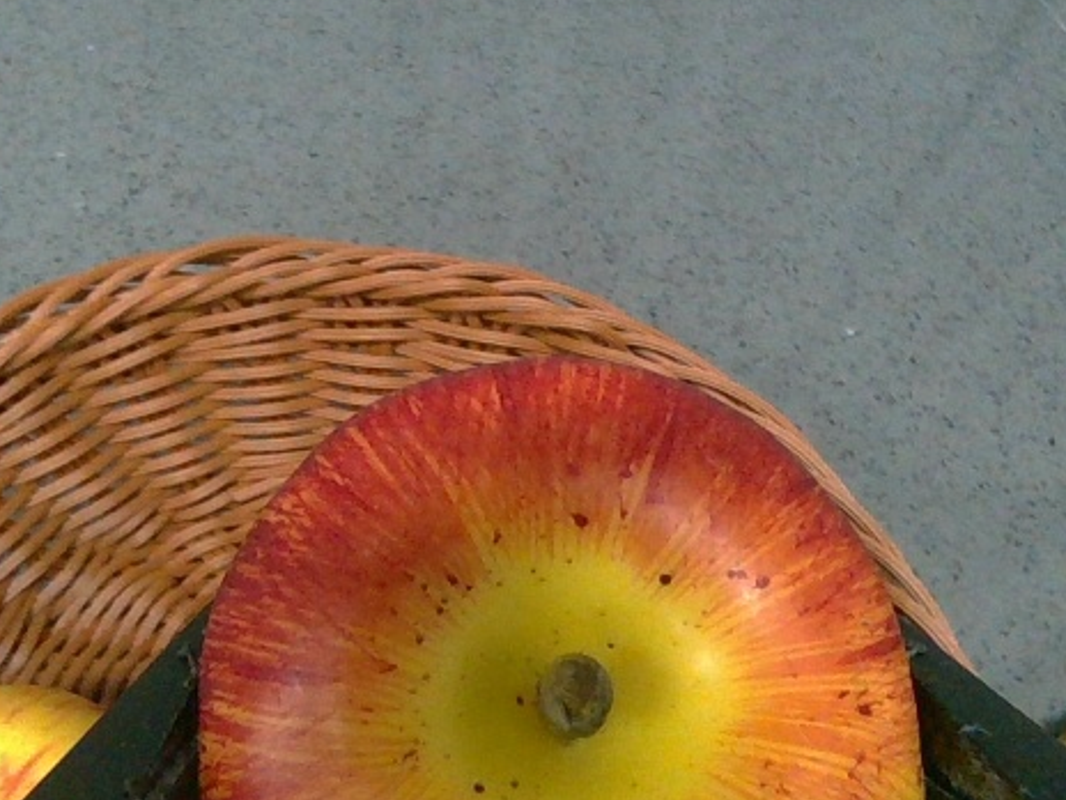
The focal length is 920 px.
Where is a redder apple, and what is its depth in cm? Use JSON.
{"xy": [552, 670], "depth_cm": 7.3}
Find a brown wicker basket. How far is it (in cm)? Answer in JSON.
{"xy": [21, 506], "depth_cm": 20.1}
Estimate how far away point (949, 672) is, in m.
0.082
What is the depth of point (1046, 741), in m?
0.074
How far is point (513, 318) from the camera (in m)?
0.201
